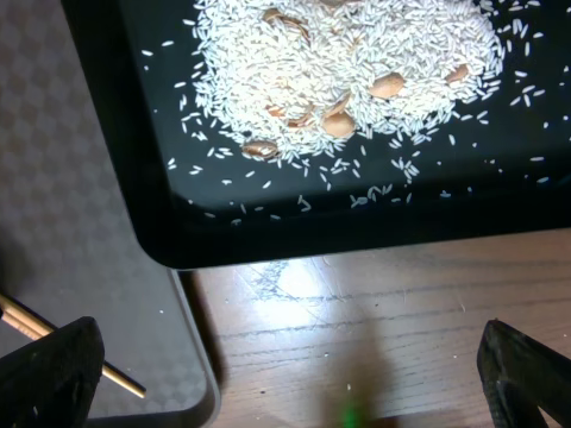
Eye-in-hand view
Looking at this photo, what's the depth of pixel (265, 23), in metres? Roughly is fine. 0.21 m
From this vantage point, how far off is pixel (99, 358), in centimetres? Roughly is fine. 9 cm
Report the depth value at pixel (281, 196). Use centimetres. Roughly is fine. 25 cm
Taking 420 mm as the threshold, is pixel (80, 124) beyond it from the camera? nope
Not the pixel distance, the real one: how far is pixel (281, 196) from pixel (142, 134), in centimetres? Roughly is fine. 9 cm
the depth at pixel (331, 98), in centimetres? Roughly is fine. 22 cm
